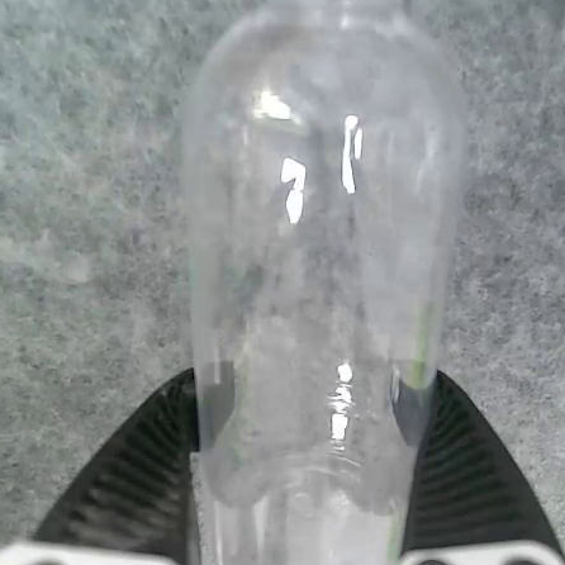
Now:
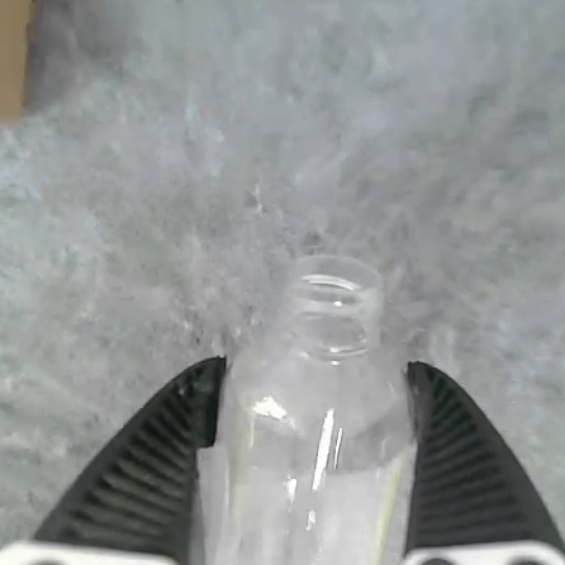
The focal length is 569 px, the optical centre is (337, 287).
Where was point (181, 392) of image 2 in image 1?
on the gripper
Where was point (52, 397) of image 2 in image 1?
[68, 198]
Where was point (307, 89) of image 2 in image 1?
out of view
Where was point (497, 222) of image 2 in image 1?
out of view
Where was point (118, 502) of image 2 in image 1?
on the gripper
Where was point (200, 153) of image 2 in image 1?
out of view
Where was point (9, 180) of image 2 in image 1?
out of view
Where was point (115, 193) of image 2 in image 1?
out of view
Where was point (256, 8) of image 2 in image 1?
out of view
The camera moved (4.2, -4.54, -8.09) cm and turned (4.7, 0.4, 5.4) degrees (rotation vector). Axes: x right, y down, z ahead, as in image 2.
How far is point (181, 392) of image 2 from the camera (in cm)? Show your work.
In image 1: it moves with the camera, so can't triangulate
Depth: about 11.8 cm
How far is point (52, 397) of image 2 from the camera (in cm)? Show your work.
In image 1: (68, 198)
Lens distortion: small
Without the rotation = (68, 198) rotated by (-4.7, -0.4, -5.4) degrees = (60, 271)
Shift in y = 271 - 397 = -126 px
Pixels from centre = 271 - 287 = -16 px
Depth = (focal length * move down - pixels from centre * move ahead) / shift = (569 * (-4.54) - (-16) * (-8.09)) / (-126) = (-2583.26 - 129.44) / (-126) = -2712.7 / (-126) = 21.5 cm
